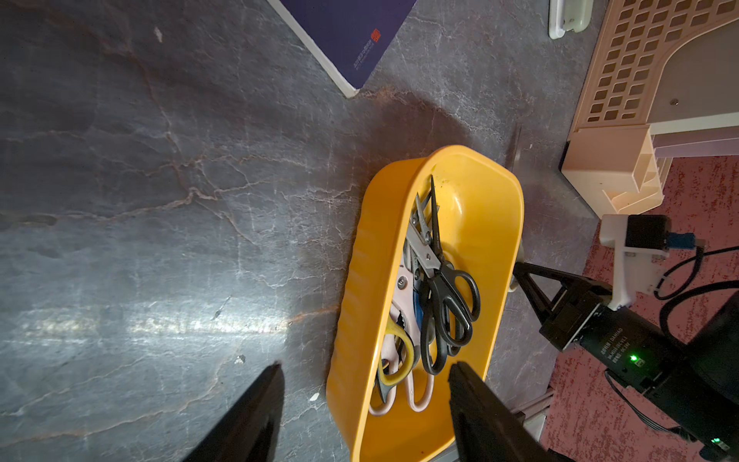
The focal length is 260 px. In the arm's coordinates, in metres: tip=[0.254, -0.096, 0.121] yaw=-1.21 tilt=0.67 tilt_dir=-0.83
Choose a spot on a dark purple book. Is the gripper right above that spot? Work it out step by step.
Dark purple book: at (347, 31)
Going straight down, the gripper lands at: (273, 275)
Offset right in the image ≈ 0.055 m
Offset up in the image ≈ 0.148 m
Image right, in the arm's axes = (cos(yaw), sin(yaw)) = (cos(-1.21), sin(-1.21)) = (0.353, -0.936)
Image up, in the arm's axes = (-sin(yaw), cos(yaw)) = (0.936, 0.353)
Move = offset right × image right + offset up × image up = 0.055 × (0.353, -0.936) + 0.148 × (0.936, 0.353) = (0.158, 0.001) m
New position = tip + move = (0.254, -0.096) + (0.158, 0.001) = (0.412, -0.095) m
Distance to move = √(0.158² + 0.001²) = 0.158 m
Lined up (within 0.02 m)? 0.158 ≥ 0.02, so no
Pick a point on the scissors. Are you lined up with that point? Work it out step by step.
Scissors: at (442, 300)
Going straight down, the gripper lands at: (273, 275)
Offset right in the image ≈ 0.139 m
Offset up in the image ≈ -0.046 m
Image right, in the arm's axes = (cos(yaw), sin(yaw)) = (cos(-1.21), sin(-1.21)) = (0.353, -0.936)
Image up, in the arm's axes = (-sin(yaw), cos(yaw)) = (0.936, 0.353)
Move = offset right × image right + offset up × image up = 0.139 × (0.353, -0.936) + (-0.046) × (0.936, 0.353) = (0.006, -0.146) m
New position = tip + move = (0.254, -0.096) + (0.006, -0.146) = (0.260, -0.242) m
Distance to move = √(0.006² + (-0.146)²) = 0.146 m
Lined up (within 0.02 m)? 0.146 ≥ 0.02, so no
